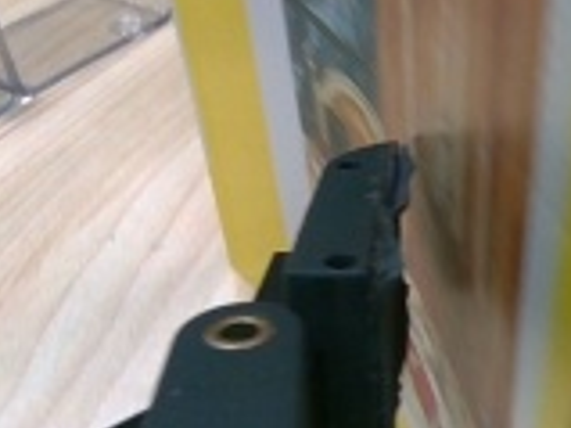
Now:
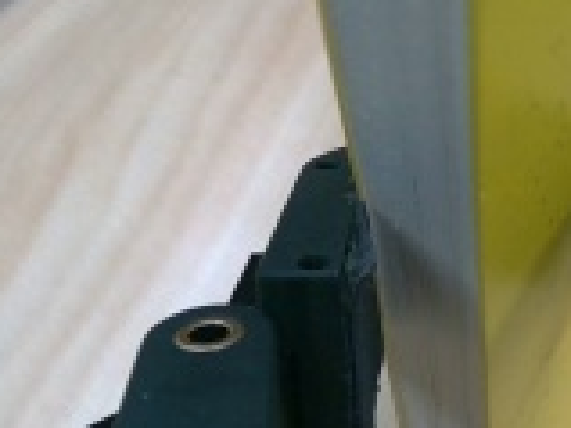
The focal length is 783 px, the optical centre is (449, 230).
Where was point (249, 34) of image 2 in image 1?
[191, 200]
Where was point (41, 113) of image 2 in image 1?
out of view
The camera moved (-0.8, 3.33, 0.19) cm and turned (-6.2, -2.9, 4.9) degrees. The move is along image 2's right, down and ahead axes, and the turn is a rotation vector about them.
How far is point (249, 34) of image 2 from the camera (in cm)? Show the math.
In image 1: (191, 200)
Lens distortion: small
With the camera's turn undone = (191, 200) rotated by (6.2, 2.9, -4.9) degrees = (227, 136)
Shift in y = 136 - 34 = 102 px
Pixels from centre = 136 - 230 = -94 px
Depth = (focal length * move down - pixels from centre * move ahead) / shift = (783 * 3.33 - (-94) * 0.19) / 102 = (2607.39 - (-17.86)) / 102 = 2625.25 / 102 = 25.7 cm
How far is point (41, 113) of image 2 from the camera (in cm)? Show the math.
In image 1: out of view, so can't triangulate
Depth by eye: about 23.2 cm
